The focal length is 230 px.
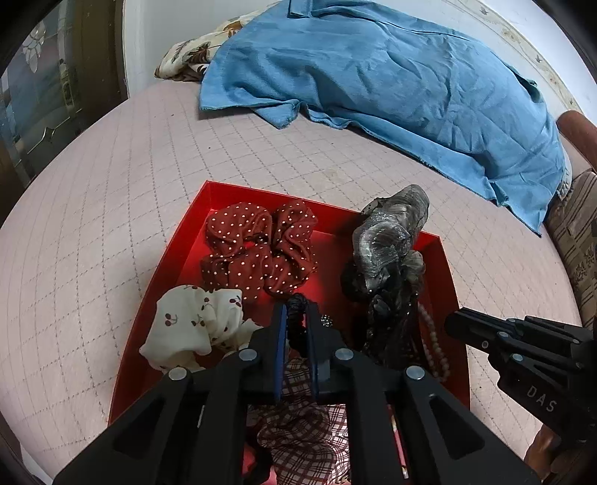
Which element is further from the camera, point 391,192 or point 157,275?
point 391,192

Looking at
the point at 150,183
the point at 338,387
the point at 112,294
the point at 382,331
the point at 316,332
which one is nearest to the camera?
the point at 338,387

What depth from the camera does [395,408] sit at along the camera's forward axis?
6.0 centimetres

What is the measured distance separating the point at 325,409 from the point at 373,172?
0.312 meters

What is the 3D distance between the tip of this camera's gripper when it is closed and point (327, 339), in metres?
0.044

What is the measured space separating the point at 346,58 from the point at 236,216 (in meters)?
0.396

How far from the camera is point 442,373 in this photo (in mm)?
139

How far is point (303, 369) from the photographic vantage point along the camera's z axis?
102mm

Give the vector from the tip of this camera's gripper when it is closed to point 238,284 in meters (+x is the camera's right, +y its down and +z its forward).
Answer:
(-0.037, -0.013, 0.012)

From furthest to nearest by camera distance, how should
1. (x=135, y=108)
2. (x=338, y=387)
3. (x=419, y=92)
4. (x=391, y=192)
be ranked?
(x=135, y=108)
(x=419, y=92)
(x=391, y=192)
(x=338, y=387)

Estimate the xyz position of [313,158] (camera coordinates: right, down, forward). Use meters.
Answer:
(0.023, -0.128, 0.302)

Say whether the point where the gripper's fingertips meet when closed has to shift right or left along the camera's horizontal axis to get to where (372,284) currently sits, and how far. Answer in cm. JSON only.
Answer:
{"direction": "right", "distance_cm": 4.7}

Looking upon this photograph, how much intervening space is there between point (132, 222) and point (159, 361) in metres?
0.163

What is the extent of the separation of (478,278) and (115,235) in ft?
1.400

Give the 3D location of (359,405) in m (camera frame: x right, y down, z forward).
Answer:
(0.018, 0.044, 0.052)

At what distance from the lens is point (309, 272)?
15.4 centimetres

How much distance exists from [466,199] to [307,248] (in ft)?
1.206

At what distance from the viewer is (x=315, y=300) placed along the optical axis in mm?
174

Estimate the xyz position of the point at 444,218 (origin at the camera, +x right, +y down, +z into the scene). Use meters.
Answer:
(0.217, -0.047, 0.286)

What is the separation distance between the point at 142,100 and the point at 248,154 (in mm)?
400

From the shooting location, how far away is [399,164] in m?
0.351

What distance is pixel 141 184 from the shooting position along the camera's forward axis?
219 mm

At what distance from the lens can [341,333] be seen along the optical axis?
0.161 metres

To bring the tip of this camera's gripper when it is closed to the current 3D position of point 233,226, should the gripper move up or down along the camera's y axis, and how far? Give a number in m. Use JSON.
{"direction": "up", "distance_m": 0.053}

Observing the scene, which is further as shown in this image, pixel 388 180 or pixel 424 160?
pixel 424 160

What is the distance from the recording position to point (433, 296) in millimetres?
190
